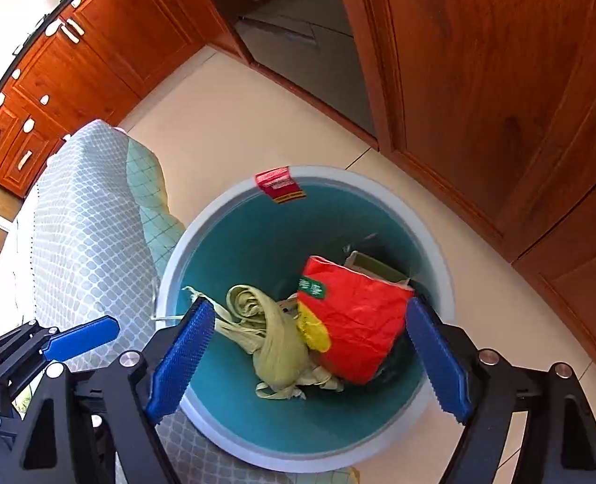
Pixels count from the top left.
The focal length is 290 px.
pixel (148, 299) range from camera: 276 mm
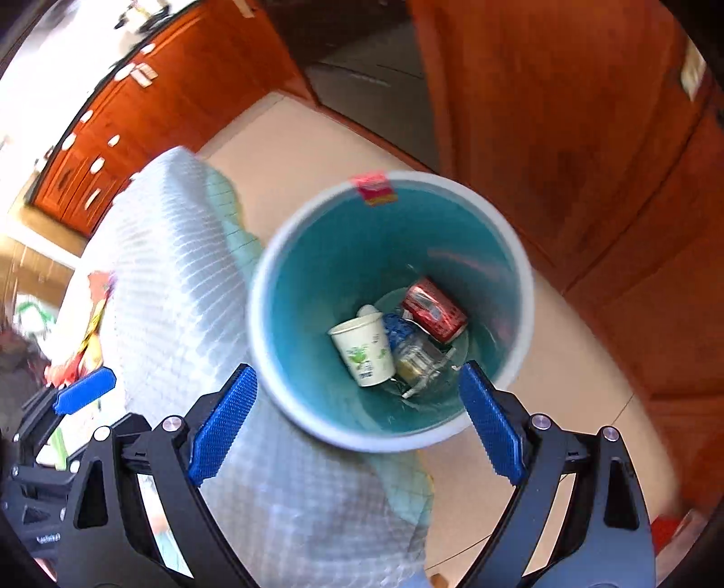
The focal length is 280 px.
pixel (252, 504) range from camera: 130 mm
